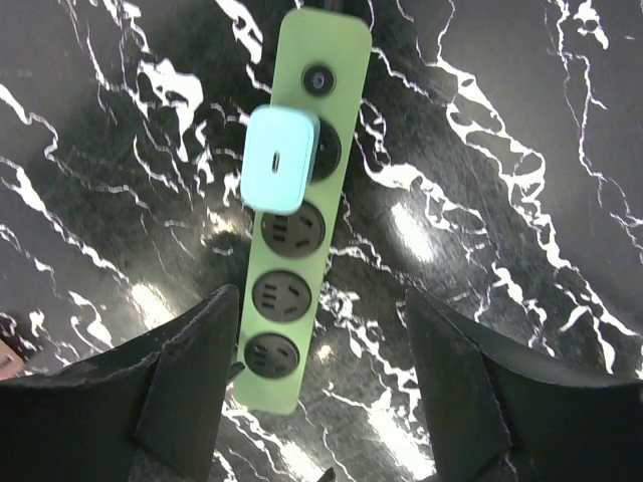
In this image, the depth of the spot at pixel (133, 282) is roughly 28 centimetres.
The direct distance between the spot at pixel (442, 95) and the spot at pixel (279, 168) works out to 12 centimetres.
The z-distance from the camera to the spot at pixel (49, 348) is 30 centimetres.
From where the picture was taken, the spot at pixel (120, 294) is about 28 centimetres away.
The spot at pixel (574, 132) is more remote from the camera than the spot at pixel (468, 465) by 14 centimetres.
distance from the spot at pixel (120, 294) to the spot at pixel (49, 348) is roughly 8 centimetres
